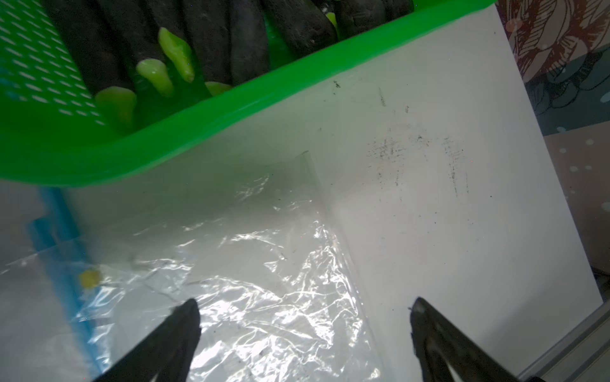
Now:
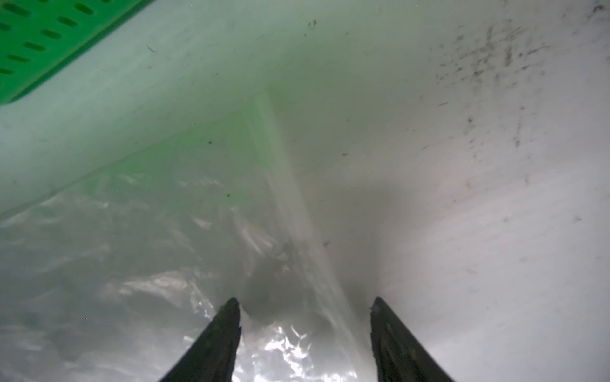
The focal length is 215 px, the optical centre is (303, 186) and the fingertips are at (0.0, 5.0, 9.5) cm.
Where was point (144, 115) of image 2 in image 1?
[242, 159]
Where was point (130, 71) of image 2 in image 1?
[237, 139]
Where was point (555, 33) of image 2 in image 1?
[407, 144]
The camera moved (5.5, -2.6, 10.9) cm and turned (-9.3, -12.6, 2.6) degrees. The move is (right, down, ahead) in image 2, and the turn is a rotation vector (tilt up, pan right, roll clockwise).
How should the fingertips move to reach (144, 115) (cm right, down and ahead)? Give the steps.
In image 1: (242, 159)
Lens distortion: small
Corrected for the turn = (242, 159) rotated by (9.3, 12.6, -2.6) degrees = (288, 126)
Shift in x = 288 - 144 = 144 px
Pixels from centre = 288 - 303 = -15 px
Depth = (focal length * move right - pixels from centre * move ahead) / shift = (215 * 5.5 - (-15) * 10.9) / 144 = (1182.5 - (-163.5)) / 144 = 1346 / 144 = 9.3 cm
Right of the camera ~ -6.9 cm
Down from the camera ~ -2.9 cm
Offset = (right, down, depth) - fingertips = (-6.9, -2.9, 9.3) - (0.0, 5.0, 9.5) = (-6.9, -7.9, -0.2) cm
Between the fingers? no
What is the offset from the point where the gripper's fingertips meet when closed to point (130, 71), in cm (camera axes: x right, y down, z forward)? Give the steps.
In image 1: (237, 139)
Lens distortion: small
Corrected for the turn = (237, 139) rotated by (9.3, 12.6, -2.6) degrees = (282, 106)
Shift in x = 282 - 130 = 152 px
Pixels from centre = 282 - 303 = -21 px
Depth = (focal length * move right - pixels from centre * move ahead) / shift = (215 * 5.5 - (-21) * 10.9) / 152 = (1182.5 - (-228.9)) / 152 = 1411.4 / 152 = 9.3 cm
Right of the camera ~ -7.5 cm
Down from the camera ~ -4.7 cm
Offset = (right, down, depth) - fingertips = (-7.5, -4.7, 9.3) - (0.0, 5.0, 9.5) = (-7.5, -9.7, -0.2) cm
Between the fingers? no
